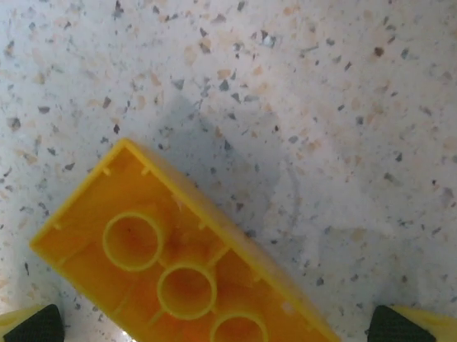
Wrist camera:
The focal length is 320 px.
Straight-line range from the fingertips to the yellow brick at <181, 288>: 0.025 metres.
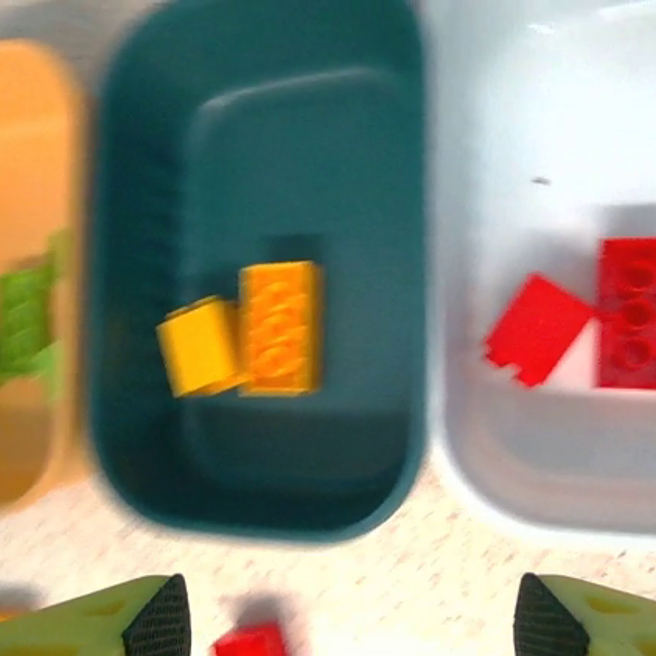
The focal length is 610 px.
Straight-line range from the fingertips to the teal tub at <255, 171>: 0.286 metres.
